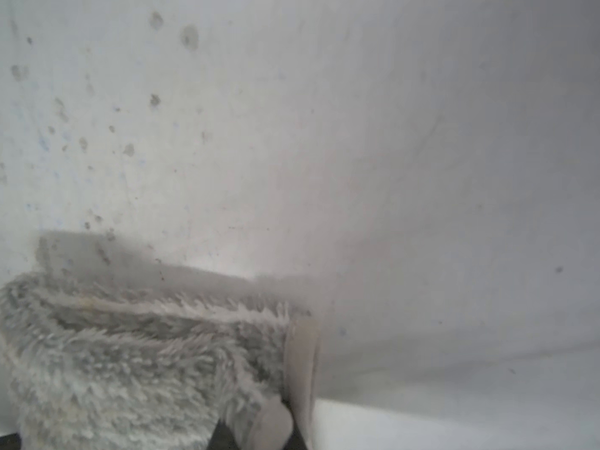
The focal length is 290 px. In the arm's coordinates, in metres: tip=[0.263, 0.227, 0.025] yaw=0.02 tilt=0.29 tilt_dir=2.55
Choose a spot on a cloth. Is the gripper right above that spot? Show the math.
Cloth: pixel (133, 367)
Where the gripper would land: (266, 392)
Gap right in the image ≈ -0.041 m
Gap up in the image ≈ 0.016 m
Image right, in the arm's axes = (cos(yaw), sin(yaw)) = (cos(0.02), sin(0.02)) = (1.000, 0.020)
Image up, in the arm's axes = (-sin(yaw), cos(yaw)) = (-0.020, 1.000)
Move = gap right * image right + gap up * image up = -0.041 * (1.000, 0.020) + 0.016 * (-0.020, 1.000) = (-0.041, 0.015) m
Goal = tip + move = (0.263, 0.227) + (-0.041, 0.015) = (0.222, 0.242) m
Distance to move = sqrt((-0.041)^2 + 0.015^2) = 0.044 m
Lined up (within 0.02 m)? 0.044 >= 0.02, so no
